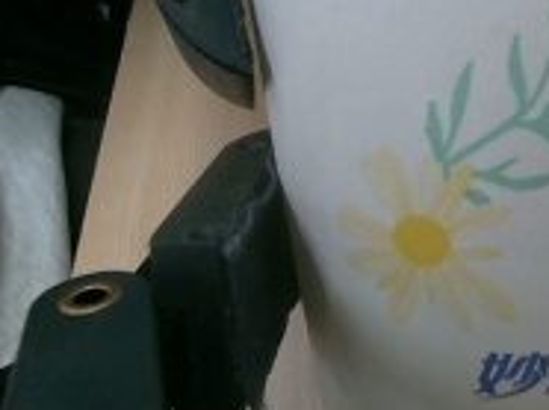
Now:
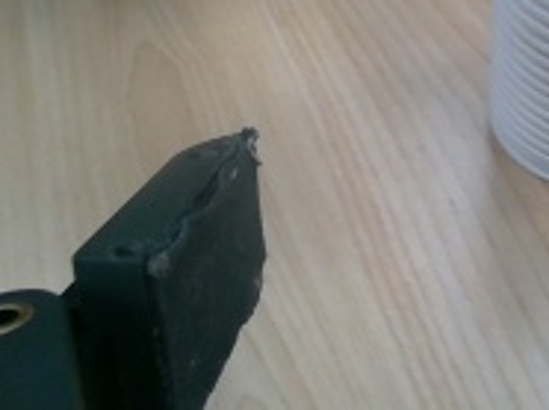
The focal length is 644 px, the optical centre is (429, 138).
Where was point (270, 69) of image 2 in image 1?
hidden
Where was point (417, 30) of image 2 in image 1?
out of view
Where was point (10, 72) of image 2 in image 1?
hidden
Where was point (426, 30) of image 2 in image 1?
out of view
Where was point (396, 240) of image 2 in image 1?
out of view
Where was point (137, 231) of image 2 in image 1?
on the gripper
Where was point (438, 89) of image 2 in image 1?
out of view
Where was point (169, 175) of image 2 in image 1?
on the gripper
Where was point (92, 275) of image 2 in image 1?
on the gripper
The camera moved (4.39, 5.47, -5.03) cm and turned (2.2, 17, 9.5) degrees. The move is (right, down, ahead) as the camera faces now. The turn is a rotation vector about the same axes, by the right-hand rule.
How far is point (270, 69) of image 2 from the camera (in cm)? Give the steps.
Match in image 1: hidden, so can't triangulate
Estimated depth ≈ 25.7 cm
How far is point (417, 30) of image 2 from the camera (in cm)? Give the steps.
Match in image 1: out of view, so can't triangulate
Estimated depth ≈ 26.4 cm
